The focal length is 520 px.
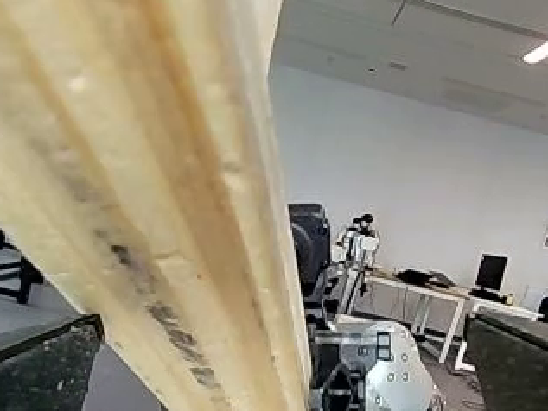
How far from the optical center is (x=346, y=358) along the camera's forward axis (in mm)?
294

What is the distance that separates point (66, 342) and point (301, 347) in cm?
7.0

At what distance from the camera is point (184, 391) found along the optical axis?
0.137 m

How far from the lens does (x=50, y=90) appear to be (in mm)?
77

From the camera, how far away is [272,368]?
5.21 inches

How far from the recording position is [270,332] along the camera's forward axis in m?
0.119

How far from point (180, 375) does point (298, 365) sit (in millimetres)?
32

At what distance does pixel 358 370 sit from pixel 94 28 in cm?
26.5

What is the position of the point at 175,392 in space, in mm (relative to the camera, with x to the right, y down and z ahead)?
(-27, 52, 139)

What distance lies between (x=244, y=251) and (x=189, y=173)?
2.0 centimetres

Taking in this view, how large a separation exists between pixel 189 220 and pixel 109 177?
0.015 metres

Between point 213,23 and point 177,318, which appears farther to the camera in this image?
point 177,318

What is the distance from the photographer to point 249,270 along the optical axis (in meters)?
0.103

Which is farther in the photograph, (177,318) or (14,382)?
(177,318)

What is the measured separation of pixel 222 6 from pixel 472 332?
7.1cm

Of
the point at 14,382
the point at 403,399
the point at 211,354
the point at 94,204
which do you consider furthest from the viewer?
the point at 403,399

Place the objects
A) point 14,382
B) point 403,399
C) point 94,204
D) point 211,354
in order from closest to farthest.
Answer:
1. point 14,382
2. point 94,204
3. point 211,354
4. point 403,399

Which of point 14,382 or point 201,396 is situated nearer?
point 14,382

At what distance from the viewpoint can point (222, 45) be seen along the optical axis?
76 millimetres

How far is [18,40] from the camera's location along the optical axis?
73 mm

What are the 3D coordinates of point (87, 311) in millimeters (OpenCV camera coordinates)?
(-39, 22, 108)

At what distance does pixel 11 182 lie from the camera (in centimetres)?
8.5

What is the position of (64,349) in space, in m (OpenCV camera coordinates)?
(-0.033, 0.023, 0.080)
